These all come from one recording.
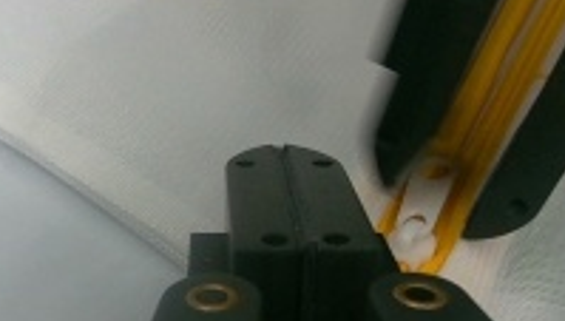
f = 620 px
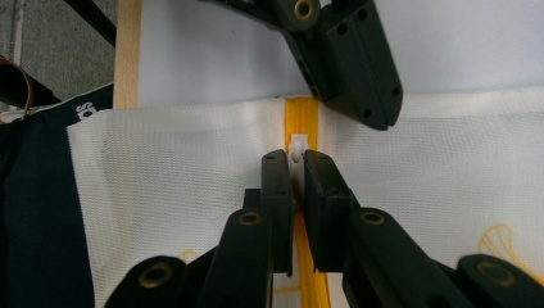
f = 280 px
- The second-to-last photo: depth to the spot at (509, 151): 9.5cm.
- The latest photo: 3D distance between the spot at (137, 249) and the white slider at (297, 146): 7.4cm.
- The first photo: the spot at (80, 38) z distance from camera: 13.2cm.
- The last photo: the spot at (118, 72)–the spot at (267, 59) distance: 6.5cm.
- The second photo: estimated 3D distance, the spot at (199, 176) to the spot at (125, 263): 4.5cm.
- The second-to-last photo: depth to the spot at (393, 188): 10.5cm.
